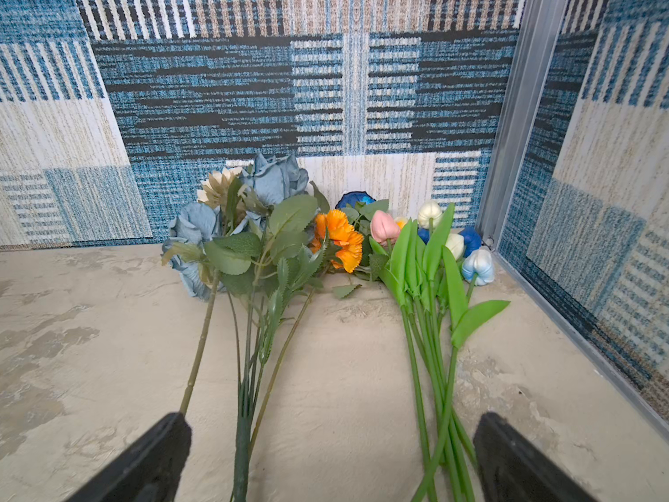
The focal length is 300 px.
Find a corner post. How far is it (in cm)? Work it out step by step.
Position in the image: (505, 138)
Edge pixels: (500, 117), (532, 125)
Span in the image = sqrt((532 - 500)^2 + (125 - 117)^2) = 33 px
Physical span: about 4.4 cm
Depth = focal length * physical span / span in the image = 300 * 4.4 / 33 = 40.0 cm
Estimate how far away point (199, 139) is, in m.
0.44
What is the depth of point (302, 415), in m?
0.23
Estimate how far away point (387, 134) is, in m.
0.45
